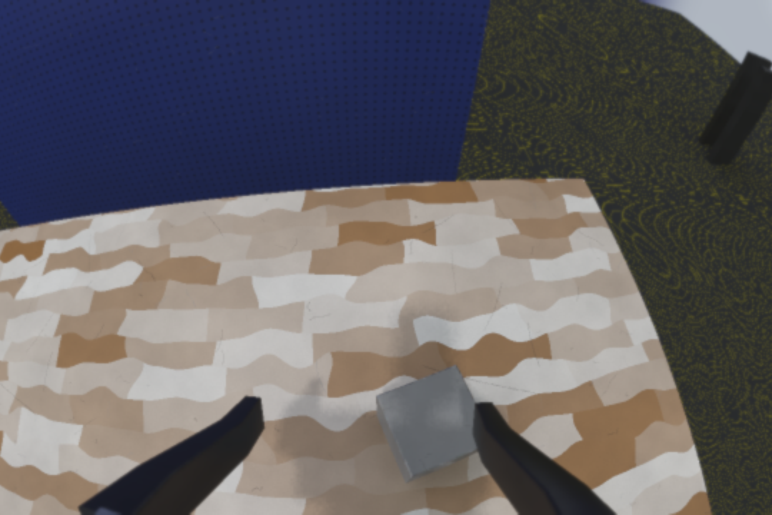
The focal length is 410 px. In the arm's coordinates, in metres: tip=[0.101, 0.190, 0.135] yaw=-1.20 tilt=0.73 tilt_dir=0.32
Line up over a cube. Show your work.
Cube: at (428, 422)
Spot straight below the gripper: (370, 453)
Error right in the picture ≈ 0.025 m
Error up in the picture ≈ 0.010 m
Picture right, in the arm's axes = (cos(yaw), sin(yaw)) = (cos(-1.20), sin(-1.20)) = (0.362, -0.932)
Picture up, in the arm's axes = (-sin(yaw), cos(yaw)) = (0.932, 0.362)
Move = error right × picture right + error up × picture up = 0.025 × (0.362, -0.932) + 0.010 × (0.932, 0.362) = (0.018, -0.020) m
New position = tip + move = (0.101, 0.190) + (0.018, -0.020) = (0.119, 0.170) m
Length of the move = √(0.018² + (-0.020)²) = 0.027 m
Lined up to begin with (within 0.02 m)? 0.027 ≥ 0.02, so no
